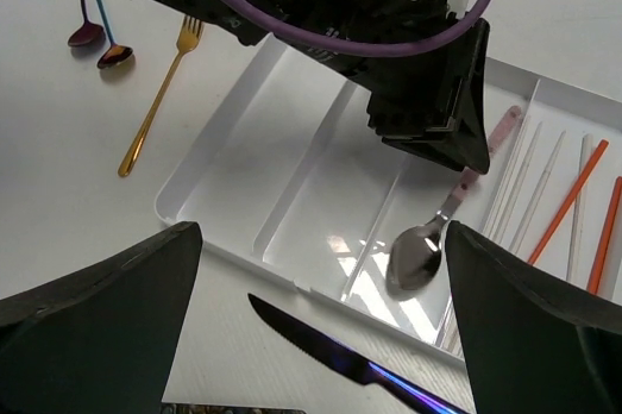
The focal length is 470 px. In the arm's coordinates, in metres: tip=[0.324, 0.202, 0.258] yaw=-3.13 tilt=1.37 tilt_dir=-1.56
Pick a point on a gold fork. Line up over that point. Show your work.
Gold fork: at (192, 30)
Going straight down, the gripper lands at: (340, 348)
Error right in the picture ≈ -0.165 m
Error up in the picture ≈ 0.330 m
Picture right, in the arm's axes = (cos(yaw), sin(yaw)) = (cos(-3.13), sin(-3.13)) = (-1.000, -0.012)
Picture up, in the arm's axes = (-sin(yaw), cos(yaw)) = (0.012, -1.000)
Move = error right × picture right + error up × picture up = -0.165 × (-1.000, -0.012) + 0.330 × (0.012, -1.000) = (0.169, -0.328) m
Target = tip + move = (0.324, 0.202) + (0.169, -0.328) = (0.493, -0.126) m
Distance to move = √(0.169² + (-0.328)²) = 0.369 m
Lined up to begin with (within 0.02 m)? 0.369 ≥ 0.02, so no
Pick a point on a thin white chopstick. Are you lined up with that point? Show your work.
Thin white chopstick: at (533, 206)
Going straight down, the gripper lands at: (340, 348)
Error right in the picture ≈ 0.166 m
Error up in the picture ≈ 0.116 m
Picture right, in the arm's axes = (cos(yaw), sin(yaw)) = (cos(-3.13), sin(-3.13)) = (-1.000, -0.012)
Picture up, in the arm's axes = (-sin(yaw), cos(yaw)) = (0.012, -1.000)
Move = error right × picture right + error up × picture up = 0.166 × (-1.000, -0.012) + 0.116 × (0.012, -1.000) = (-0.165, -0.118) m
Target = tip + move = (0.324, 0.202) + (-0.165, -0.118) = (0.159, 0.084) m
Distance to move = √((-0.165)² + (-0.118)²) = 0.203 m
Lined up (within 0.02 m)? 0.203 ≥ 0.02, so no
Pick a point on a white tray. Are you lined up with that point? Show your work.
White tray: at (295, 193)
Going straight down, the gripper lands at: (340, 348)
Error right in the picture ≈ -0.041 m
Error up in the picture ≈ 0.132 m
Picture right, in the arm's axes = (cos(yaw), sin(yaw)) = (cos(-3.13), sin(-3.13)) = (-1.000, -0.012)
Picture up, in the arm's axes = (-sin(yaw), cos(yaw)) = (0.012, -1.000)
Move = error right × picture right + error up × picture up = -0.041 × (-1.000, -0.012) + 0.132 × (0.012, -1.000) = (0.043, -0.132) m
Target = tip + move = (0.324, 0.202) + (0.043, -0.132) = (0.367, 0.070) m
Distance to move = √(0.043² + (-0.132)²) = 0.139 m
Lined up (within 0.02 m)? 0.139 ≥ 0.02, so no
